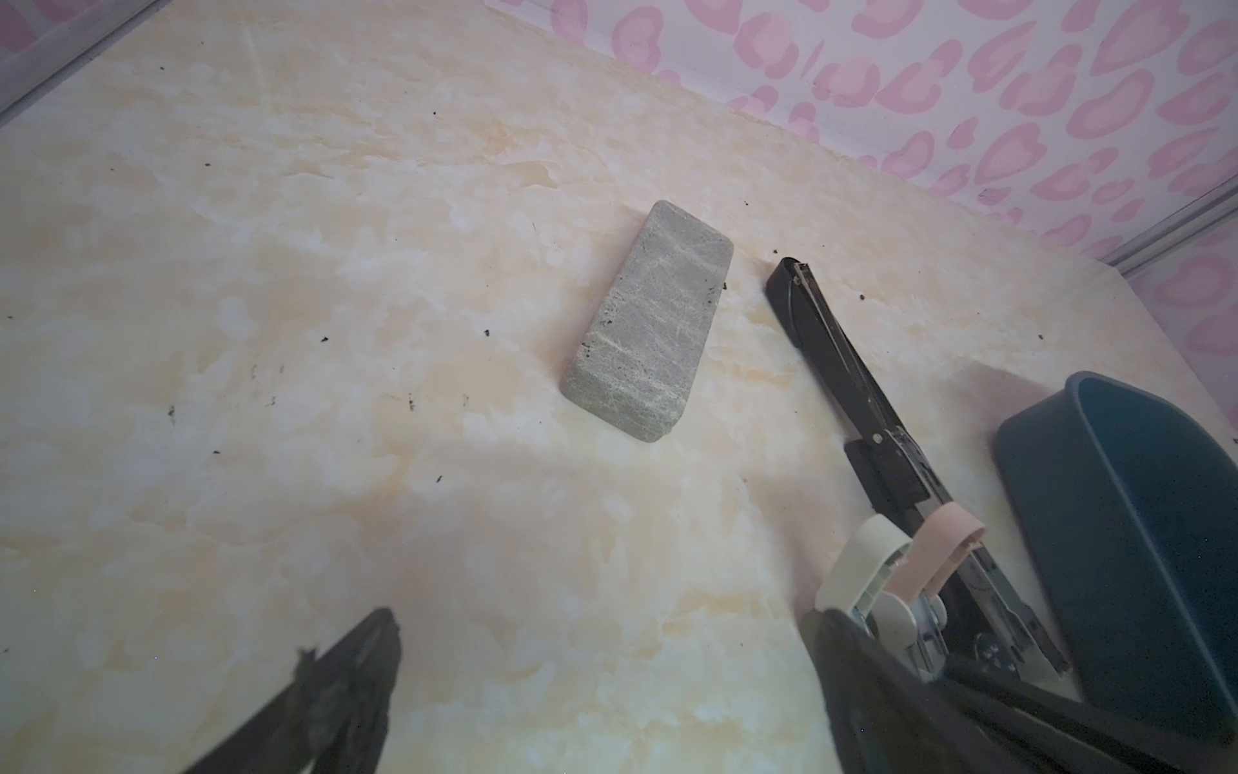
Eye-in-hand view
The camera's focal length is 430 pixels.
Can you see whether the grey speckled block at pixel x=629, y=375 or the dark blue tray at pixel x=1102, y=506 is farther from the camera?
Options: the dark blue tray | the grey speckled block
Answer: the dark blue tray
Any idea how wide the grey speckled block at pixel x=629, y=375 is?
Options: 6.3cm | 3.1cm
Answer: 6.3cm
